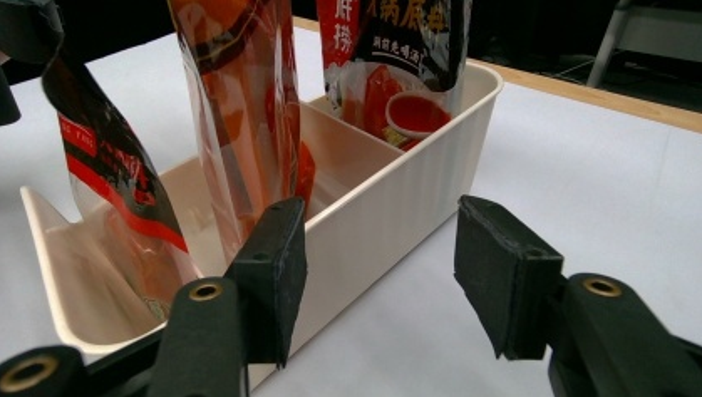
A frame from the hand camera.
The range from the camera to the point at x=575, y=314 is 6 cm.
Ranking the point at x=349, y=210 and the point at x=193, y=218 by depth, the farther comes out as the point at x=193, y=218.
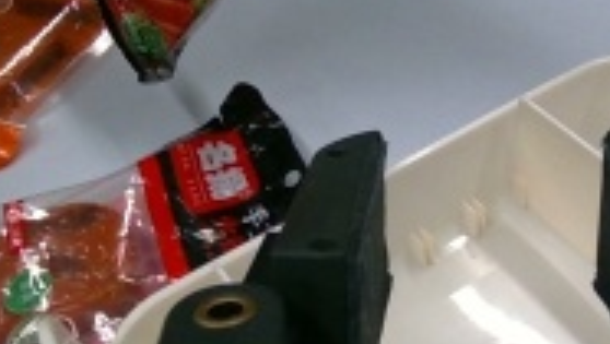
The range from the camera to the point at x=18, y=240 is 30 cm.
Ranking the point at x=411, y=329 and the point at x=450, y=126 by depth, the farther comes out as the point at x=450, y=126.
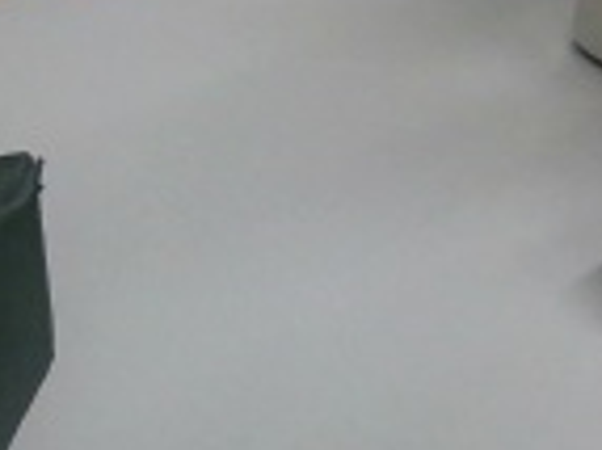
The range from the camera to the point at x=82, y=6 is 43 cm.
Ranking the point at x=229, y=27 and the point at x=115, y=237 by depth, the farther comes out as the point at x=229, y=27.
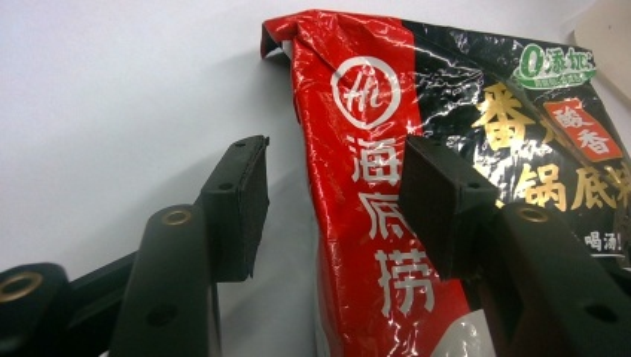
The range from the camera to the point at x=325, y=226 is 9 cm.
Ranking the point at x=127, y=186 and the point at x=232, y=97 by depth, the farther comes out as the point at x=232, y=97.
